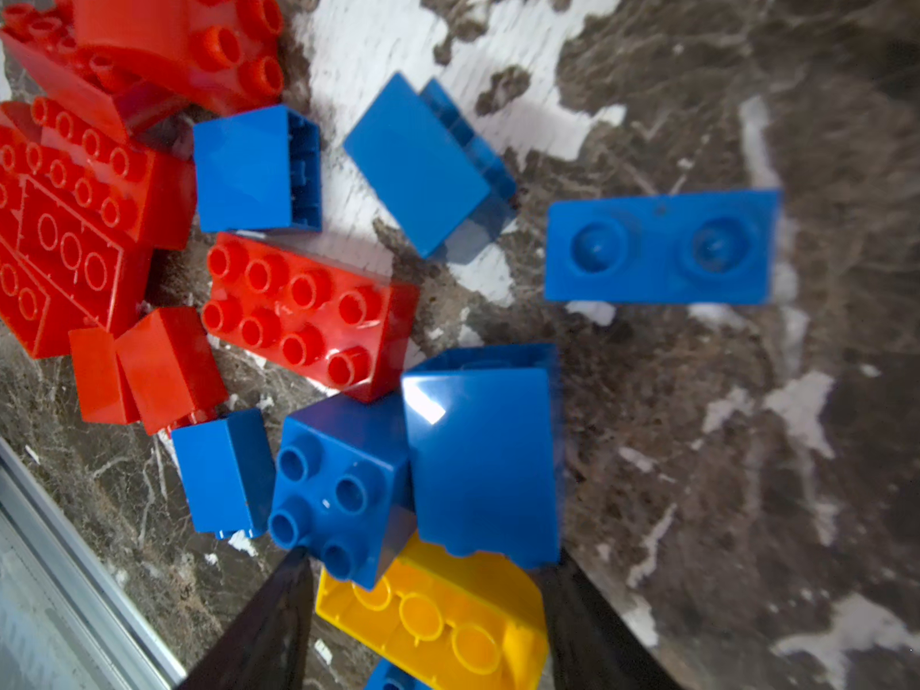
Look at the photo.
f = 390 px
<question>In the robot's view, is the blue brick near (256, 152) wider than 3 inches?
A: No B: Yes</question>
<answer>A</answer>
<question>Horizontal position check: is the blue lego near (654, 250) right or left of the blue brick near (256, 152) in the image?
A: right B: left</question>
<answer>A</answer>
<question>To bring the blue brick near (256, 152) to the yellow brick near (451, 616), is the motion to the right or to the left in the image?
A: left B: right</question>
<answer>B</answer>
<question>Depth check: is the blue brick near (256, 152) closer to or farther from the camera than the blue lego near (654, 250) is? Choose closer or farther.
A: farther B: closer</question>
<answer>A</answer>
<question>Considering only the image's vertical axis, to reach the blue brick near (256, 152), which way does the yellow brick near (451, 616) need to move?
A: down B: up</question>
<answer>B</answer>
